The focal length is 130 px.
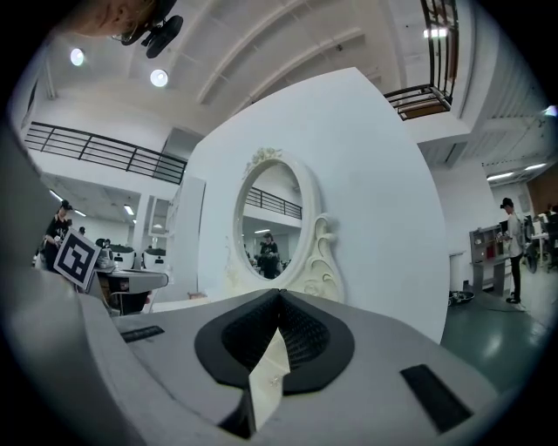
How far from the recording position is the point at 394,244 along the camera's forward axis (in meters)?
0.298

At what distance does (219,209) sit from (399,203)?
1.104 m

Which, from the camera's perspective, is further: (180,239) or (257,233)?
(180,239)

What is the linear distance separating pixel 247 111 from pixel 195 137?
13.440 feet

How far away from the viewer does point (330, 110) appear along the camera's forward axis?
489 millimetres

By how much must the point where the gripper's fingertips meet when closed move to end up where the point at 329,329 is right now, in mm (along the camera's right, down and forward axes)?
(33, 3, -51)

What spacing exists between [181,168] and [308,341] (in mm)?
4417

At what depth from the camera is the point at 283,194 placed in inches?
23.67

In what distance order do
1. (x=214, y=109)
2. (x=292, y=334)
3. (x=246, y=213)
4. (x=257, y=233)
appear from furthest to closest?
(x=214, y=109) > (x=246, y=213) > (x=257, y=233) > (x=292, y=334)

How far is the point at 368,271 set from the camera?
1.083ft

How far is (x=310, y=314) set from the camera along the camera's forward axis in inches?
2.79

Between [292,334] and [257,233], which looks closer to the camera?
[292,334]

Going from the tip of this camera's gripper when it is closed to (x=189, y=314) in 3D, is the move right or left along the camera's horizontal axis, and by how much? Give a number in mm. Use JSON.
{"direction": "left", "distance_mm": 49}

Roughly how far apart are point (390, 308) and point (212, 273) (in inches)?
43.25

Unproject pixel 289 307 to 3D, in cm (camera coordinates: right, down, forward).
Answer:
(0.8, 6.5, 9.1)

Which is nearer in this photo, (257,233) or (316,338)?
(316,338)

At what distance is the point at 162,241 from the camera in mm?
1930

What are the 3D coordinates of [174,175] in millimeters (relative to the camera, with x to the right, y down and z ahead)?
(-2901, -1310, 2985)

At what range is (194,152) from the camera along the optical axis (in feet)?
8.613

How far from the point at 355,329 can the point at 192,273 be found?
1493 millimetres

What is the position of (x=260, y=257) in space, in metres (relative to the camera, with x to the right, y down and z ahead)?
(-0.094, 0.175, 0.641)

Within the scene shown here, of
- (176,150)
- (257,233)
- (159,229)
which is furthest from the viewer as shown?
(176,150)

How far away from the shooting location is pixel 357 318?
2.49 inches

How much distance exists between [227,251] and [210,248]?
39.2cm

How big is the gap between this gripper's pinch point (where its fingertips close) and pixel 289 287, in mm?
379

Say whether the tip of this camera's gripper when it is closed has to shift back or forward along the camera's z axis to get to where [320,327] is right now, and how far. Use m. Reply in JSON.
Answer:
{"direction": "back", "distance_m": 0.045}

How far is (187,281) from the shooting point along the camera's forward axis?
1081 mm
